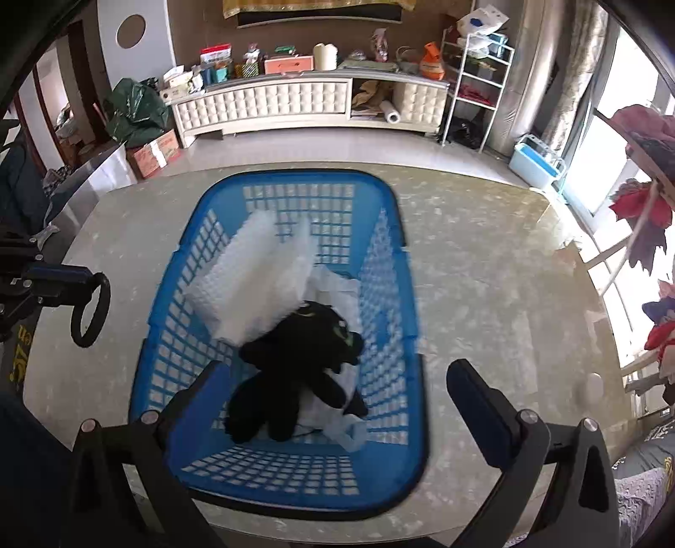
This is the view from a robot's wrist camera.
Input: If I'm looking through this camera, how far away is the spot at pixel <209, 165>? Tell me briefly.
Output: It's roughly 117.9 cm from the lens.
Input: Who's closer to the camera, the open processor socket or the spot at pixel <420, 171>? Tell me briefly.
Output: I can't see the open processor socket here.
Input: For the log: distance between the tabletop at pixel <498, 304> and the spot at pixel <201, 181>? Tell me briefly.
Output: 55.2 cm or so.
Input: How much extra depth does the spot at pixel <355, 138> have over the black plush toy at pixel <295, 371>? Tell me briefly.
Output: Just about 114.1 cm.
